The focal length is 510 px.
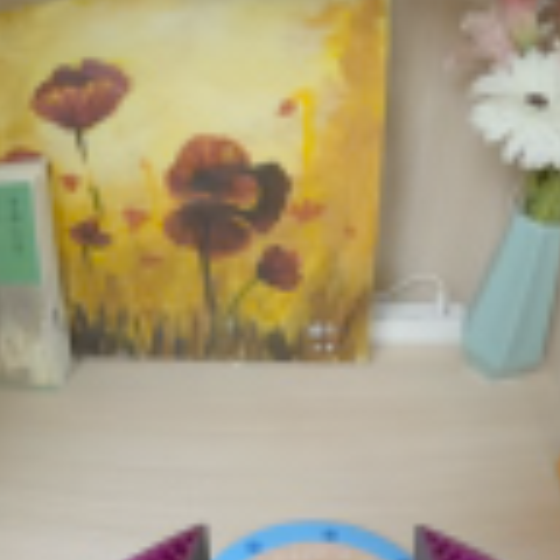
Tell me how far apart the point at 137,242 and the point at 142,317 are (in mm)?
86

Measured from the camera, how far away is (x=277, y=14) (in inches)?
16.32

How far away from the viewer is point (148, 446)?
0.471 metres

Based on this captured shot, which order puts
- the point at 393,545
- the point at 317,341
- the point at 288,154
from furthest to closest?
the point at 317,341 > the point at 288,154 > the point at 393,545

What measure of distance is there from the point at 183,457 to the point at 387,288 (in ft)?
1.044

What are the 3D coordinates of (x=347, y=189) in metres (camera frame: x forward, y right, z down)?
(0.479, 0.063, -0.087)

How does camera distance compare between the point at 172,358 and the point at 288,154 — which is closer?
the point at 288,154

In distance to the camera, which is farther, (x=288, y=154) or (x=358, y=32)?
(x=288, y=154)

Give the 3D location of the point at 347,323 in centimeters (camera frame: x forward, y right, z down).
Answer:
(53.6, 7.1, 4.5)

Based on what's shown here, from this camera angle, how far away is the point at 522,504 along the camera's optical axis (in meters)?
0.410

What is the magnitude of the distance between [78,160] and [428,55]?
0.366m

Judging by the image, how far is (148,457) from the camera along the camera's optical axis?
0.459 metres

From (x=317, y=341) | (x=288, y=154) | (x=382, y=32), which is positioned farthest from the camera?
(x=317, y=341)

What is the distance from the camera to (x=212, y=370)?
21.92 inches

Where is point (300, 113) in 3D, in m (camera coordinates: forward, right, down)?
(0.452, 0.017, -0.153)

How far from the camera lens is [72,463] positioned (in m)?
0.448

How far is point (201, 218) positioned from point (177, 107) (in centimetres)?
11.1

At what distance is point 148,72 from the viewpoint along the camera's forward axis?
44.0 cm

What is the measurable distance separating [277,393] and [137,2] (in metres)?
0.419

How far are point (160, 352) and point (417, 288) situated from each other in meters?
0.316

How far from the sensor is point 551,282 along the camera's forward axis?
46.4 cm

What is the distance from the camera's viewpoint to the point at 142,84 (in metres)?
0.444

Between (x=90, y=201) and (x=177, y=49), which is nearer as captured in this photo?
(x=177, y=49)
